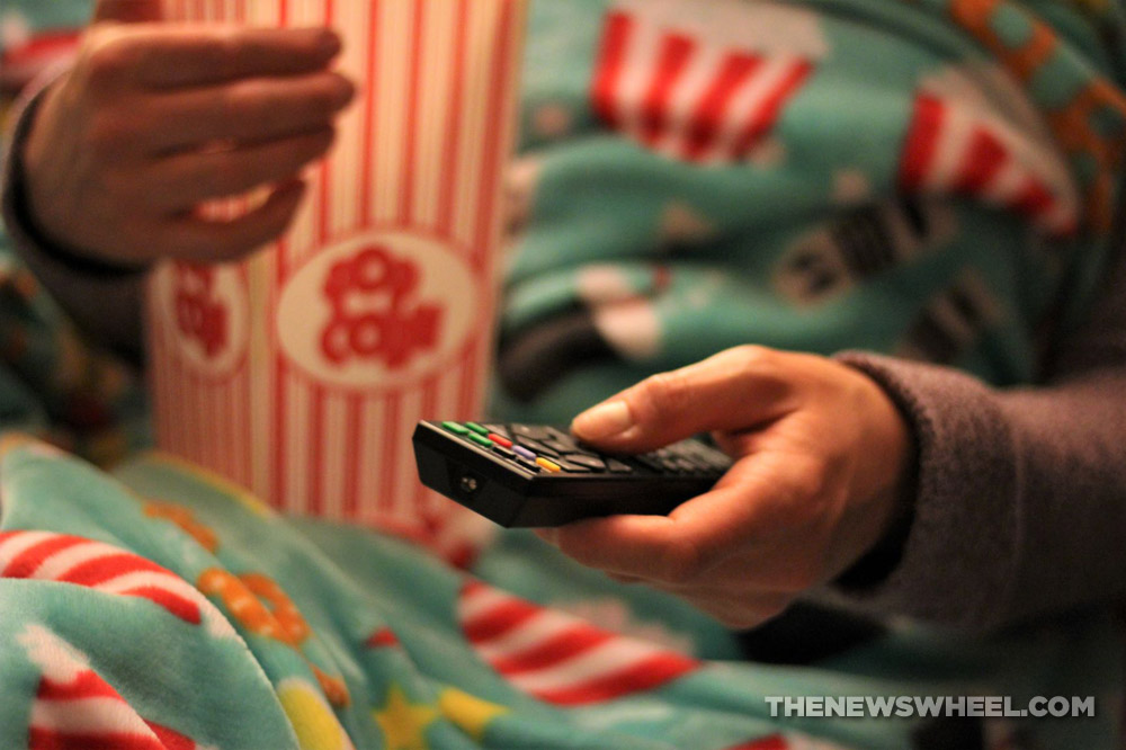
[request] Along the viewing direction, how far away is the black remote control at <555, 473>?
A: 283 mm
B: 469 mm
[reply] B
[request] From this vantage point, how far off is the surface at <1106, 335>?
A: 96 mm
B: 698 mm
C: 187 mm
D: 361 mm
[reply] B
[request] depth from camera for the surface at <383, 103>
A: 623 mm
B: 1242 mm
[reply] A
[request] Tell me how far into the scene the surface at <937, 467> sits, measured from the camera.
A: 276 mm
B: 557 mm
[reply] B
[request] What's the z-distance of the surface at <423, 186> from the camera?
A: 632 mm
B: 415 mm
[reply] A
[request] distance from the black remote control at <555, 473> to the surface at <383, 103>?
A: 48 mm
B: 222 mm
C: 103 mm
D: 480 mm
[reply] B
